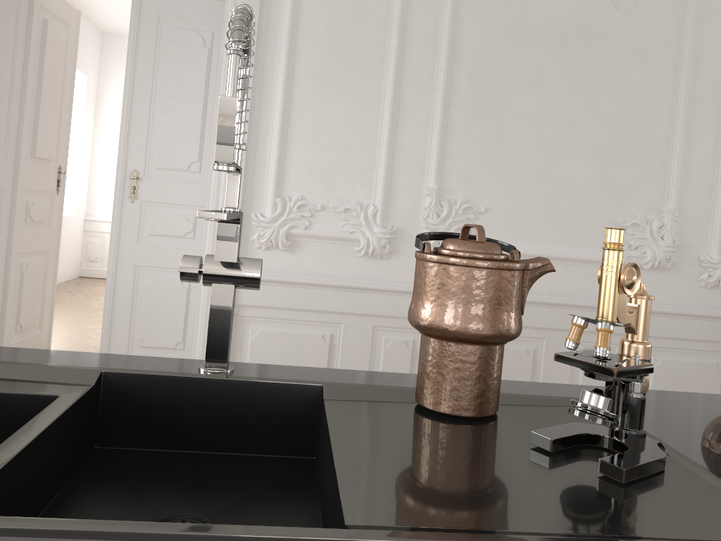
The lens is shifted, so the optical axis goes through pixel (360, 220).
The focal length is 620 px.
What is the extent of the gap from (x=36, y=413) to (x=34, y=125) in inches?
141

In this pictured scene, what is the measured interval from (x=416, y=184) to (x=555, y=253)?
886mm

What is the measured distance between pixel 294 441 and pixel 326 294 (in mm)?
2412

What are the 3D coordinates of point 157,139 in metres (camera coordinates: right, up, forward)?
(-1.26, 0.51, 3.86)

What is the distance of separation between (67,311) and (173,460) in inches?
218

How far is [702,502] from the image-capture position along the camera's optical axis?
2.24 feet

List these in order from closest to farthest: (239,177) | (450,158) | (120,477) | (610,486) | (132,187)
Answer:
1. (610,486)
2. (120,477)
3. (239,177)
4. (450,158)
5. (132,187)

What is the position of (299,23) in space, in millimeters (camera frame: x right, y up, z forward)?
(-331, 1070, 3380)

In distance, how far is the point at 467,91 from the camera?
11.5 ft

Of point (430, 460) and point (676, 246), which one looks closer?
point (430, 460)

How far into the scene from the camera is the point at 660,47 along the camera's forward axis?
11.9 ft

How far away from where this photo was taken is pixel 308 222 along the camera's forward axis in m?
3.39

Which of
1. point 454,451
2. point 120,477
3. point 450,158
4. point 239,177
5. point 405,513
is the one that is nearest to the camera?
point 405,513

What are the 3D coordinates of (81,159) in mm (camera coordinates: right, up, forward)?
(-3557, 779, 7931)

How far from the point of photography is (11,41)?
3.57m

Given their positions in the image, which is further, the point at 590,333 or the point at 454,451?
the point at 590,333

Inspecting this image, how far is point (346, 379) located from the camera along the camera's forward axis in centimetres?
105

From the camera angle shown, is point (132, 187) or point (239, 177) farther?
point (132, 187)

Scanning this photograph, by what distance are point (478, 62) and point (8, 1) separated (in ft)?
8.72

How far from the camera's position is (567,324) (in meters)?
3.56

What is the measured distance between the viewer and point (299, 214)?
11.1 feet

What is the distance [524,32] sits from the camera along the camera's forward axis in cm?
352

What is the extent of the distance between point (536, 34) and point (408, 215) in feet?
4.15
